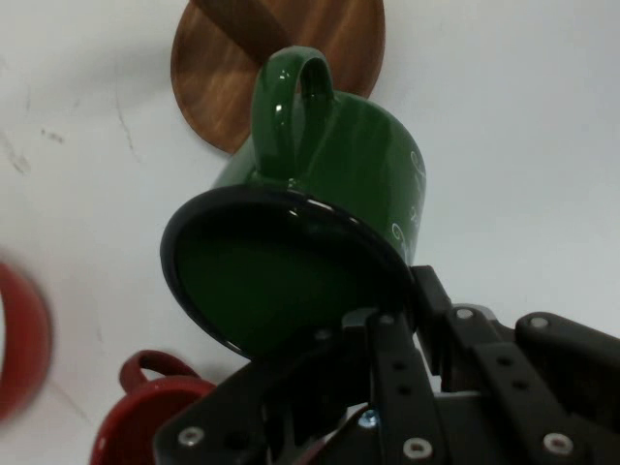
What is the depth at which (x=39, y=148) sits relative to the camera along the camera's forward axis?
44.5 cm

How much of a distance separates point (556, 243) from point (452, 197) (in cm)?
5.9

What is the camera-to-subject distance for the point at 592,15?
0.32m

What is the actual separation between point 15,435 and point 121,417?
181 millimetres

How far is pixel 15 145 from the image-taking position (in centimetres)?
45.4

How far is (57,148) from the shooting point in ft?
1.44

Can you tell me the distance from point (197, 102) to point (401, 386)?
30.7 cm

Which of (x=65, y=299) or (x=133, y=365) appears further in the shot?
(x=65, y=299)

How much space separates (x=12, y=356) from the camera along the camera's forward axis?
36.0cm

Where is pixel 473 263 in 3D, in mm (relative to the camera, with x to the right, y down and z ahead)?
(89, 17, 321)

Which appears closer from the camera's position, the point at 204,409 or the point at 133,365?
the point at 204,409

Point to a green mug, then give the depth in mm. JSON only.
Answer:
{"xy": [320, 183], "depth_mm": 165}

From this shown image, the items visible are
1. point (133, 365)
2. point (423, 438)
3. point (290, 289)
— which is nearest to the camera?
point (423, 438)

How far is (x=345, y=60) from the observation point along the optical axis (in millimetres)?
351

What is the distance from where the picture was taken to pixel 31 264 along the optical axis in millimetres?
430

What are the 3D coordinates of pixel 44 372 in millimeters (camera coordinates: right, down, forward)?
(-183, 97, 407)

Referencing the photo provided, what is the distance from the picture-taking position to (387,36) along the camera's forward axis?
1.181 feet

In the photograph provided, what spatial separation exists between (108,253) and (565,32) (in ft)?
1.04

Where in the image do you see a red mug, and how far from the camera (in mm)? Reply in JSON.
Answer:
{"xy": [146, 420], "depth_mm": 295}
